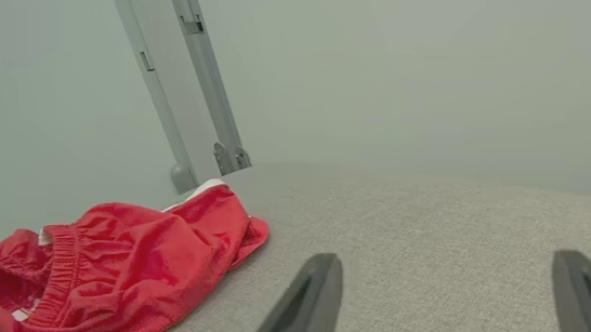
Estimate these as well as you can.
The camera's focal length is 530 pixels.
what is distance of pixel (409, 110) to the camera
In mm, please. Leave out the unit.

753

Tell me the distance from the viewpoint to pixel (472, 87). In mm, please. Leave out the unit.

674

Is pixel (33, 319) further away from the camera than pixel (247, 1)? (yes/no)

no

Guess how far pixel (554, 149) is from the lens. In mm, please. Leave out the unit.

633

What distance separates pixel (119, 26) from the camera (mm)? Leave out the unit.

895

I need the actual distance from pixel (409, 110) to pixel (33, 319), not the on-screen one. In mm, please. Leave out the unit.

539

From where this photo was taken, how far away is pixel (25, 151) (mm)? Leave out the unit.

793

